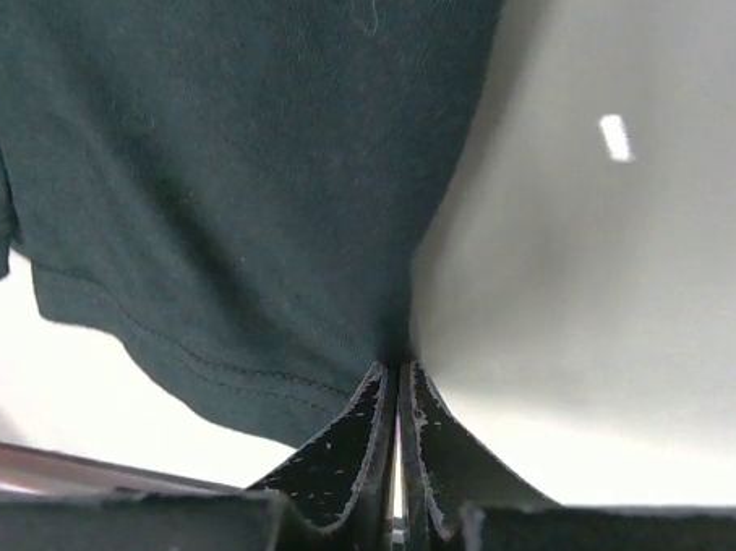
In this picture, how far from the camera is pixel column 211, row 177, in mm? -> Pixel column 211, row 177 sits about 136 millimetres away.
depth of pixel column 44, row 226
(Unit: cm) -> That's 16.7 centimetres.
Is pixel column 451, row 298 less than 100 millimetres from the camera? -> No.
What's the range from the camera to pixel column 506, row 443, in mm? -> Estimated at 156 millimetres.
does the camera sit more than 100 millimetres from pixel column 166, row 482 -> Yes.
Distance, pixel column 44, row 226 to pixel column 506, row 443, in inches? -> Just about 5.1 inches.
